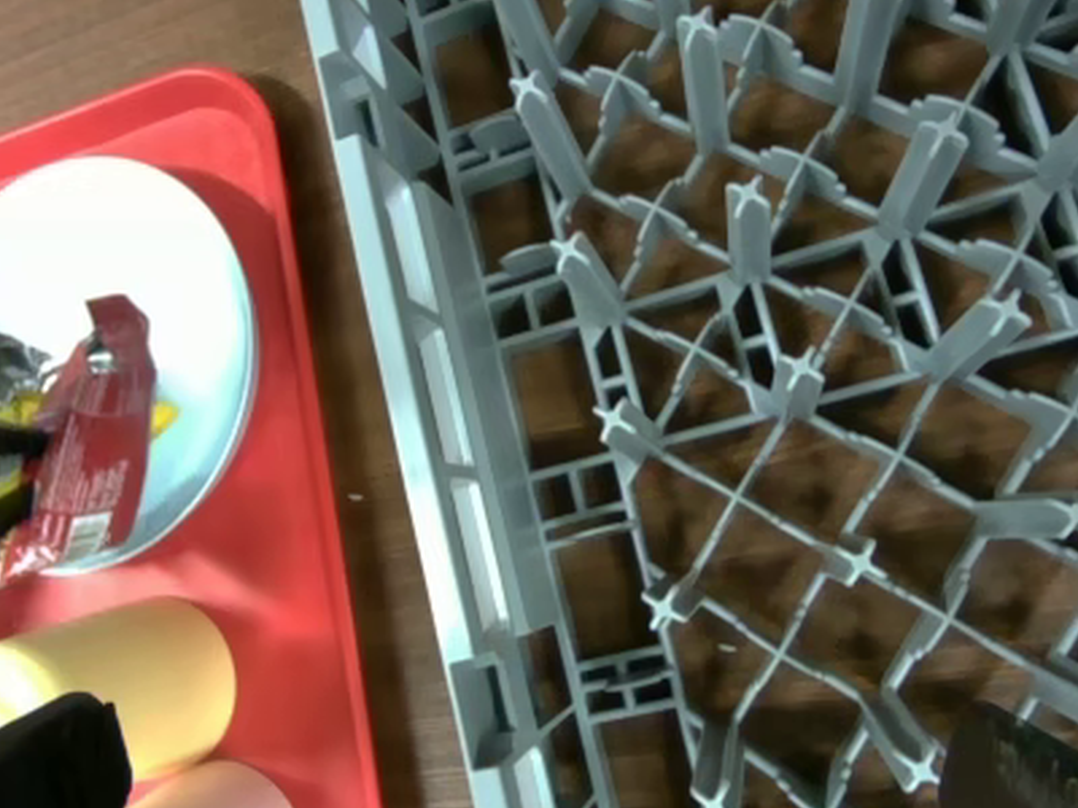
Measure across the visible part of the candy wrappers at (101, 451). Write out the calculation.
Real size: about 3.8 cm
Endpoints: (51, 437), (147, 465)
Size in the image = sqrt((147 - 51)^2 + (465 - 437)^2) = 100 px
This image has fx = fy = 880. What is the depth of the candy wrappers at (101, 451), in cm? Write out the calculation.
Distance from the camera = focal length * real size / size in the image = 880 * 3.8 / 100 = 33.4 cm
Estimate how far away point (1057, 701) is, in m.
0.27
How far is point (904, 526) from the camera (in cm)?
30.0
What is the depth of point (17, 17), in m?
0.44
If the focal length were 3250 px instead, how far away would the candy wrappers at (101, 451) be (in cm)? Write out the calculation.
Distance from the camera = focal length * real size / size in the image = 3250 * 3.8 / 100 = 123.5 cm
